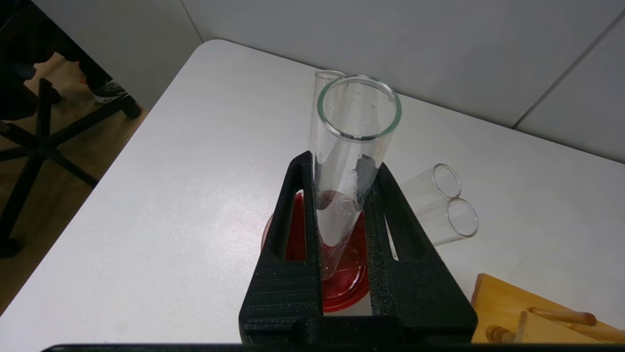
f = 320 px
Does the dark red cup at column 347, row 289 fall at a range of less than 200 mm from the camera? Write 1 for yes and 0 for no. 0
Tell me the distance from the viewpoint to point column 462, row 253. approximately 292 mm
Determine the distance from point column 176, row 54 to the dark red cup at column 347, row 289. approximately 471 mm
